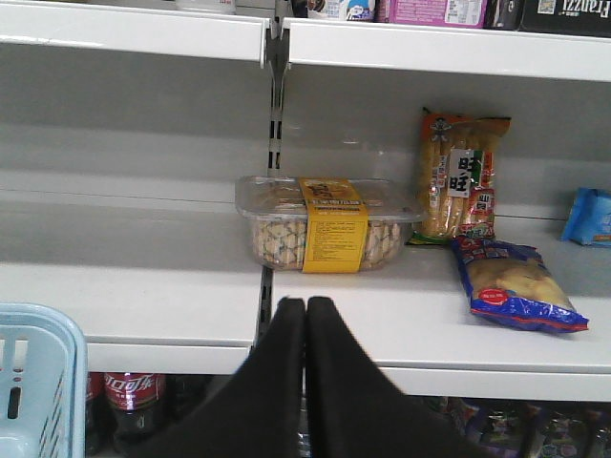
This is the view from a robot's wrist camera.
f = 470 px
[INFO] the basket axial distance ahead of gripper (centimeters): 21.3
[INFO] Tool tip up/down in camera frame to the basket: down
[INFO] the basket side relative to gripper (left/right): left
